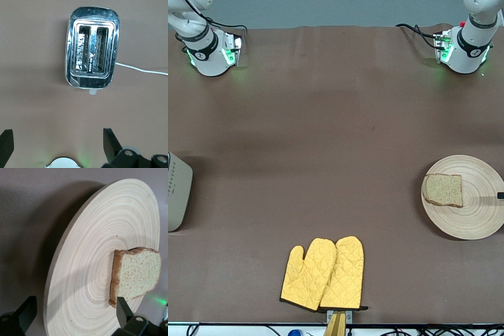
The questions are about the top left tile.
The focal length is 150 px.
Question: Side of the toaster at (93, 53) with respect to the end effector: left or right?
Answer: right

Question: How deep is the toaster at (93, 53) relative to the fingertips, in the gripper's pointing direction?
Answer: ~31.4 cm

